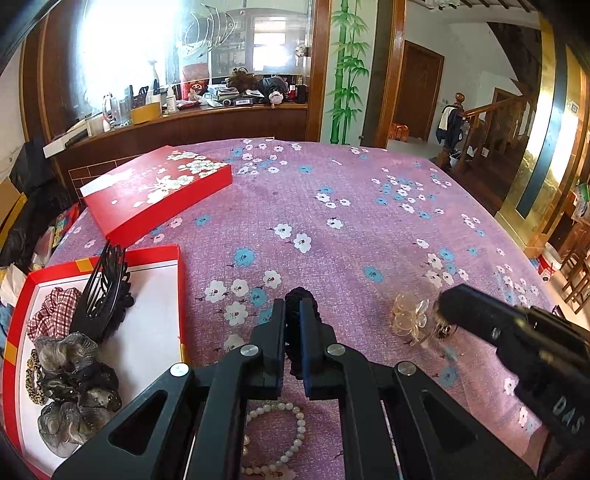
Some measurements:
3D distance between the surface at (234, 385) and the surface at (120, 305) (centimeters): 18.5
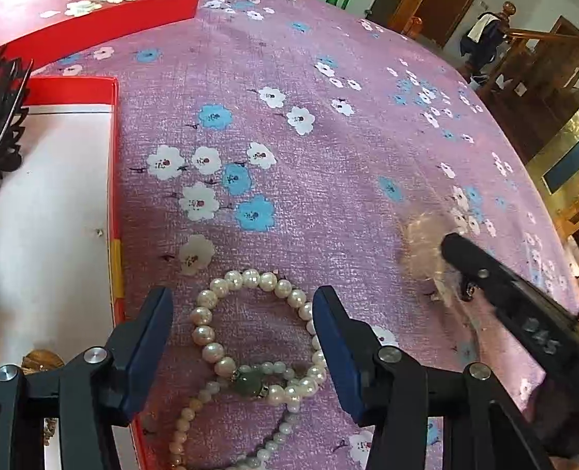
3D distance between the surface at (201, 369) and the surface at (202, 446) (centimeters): 3.7
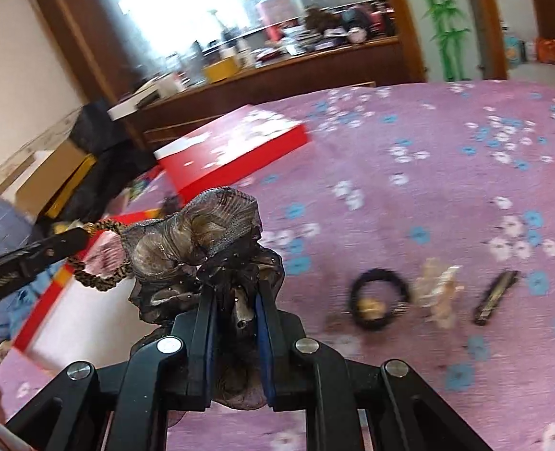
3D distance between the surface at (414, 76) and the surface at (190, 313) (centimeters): 80.5
